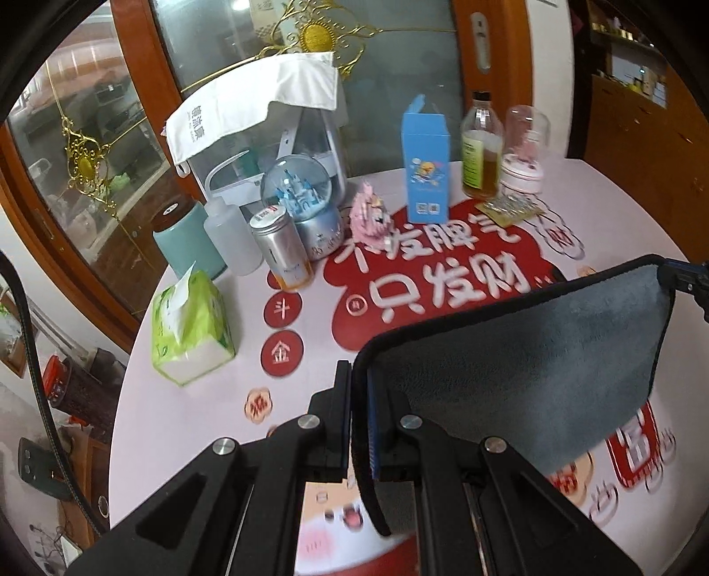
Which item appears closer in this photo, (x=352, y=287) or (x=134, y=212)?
(x=352, y=287)

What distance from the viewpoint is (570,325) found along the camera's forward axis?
0.128 m

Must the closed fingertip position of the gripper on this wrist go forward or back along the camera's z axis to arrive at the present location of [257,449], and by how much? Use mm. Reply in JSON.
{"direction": "back", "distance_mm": 62}

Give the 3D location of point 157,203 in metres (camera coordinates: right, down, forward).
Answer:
(-1.224, -0.606, 1.309)

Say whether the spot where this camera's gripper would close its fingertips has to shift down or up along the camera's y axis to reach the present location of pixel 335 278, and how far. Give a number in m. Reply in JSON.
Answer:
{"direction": "up", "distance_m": 0.064}

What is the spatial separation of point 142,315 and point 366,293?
1.094 m

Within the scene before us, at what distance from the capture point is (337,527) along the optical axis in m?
0.180

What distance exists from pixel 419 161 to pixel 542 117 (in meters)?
0.296

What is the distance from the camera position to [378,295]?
33.9cm

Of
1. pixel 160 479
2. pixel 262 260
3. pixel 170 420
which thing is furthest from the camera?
pixel 262 260

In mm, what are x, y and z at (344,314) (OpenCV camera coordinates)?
(-10, 17, 329)

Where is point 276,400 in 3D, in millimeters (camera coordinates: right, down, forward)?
(-83, 108, 273)

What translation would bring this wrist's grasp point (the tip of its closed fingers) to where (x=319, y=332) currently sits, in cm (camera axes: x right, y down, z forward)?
(-3.9, 0.4, 18.9)

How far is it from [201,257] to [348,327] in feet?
0.878

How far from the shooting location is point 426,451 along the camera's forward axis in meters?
0.063

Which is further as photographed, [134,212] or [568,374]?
[134,212]

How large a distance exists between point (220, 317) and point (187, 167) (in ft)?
0.868

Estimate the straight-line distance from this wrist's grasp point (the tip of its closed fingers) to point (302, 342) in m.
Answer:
0.193

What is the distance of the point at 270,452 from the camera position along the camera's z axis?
63mm

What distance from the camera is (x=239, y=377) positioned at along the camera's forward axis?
0.977 feet

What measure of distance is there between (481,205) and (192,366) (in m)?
0.503

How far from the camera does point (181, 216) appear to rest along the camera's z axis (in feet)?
1.128

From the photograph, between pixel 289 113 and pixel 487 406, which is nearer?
pixel 487 406

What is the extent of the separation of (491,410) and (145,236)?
65.98 inches

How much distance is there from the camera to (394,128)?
1.927 feet

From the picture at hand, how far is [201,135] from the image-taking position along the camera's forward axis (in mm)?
311

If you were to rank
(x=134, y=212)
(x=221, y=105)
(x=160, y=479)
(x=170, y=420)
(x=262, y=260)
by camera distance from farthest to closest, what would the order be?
(x=134, y=212) > (x=262, y=260) > (x=221, y=105) > (x=170, y=420) > (x=160, y=479)
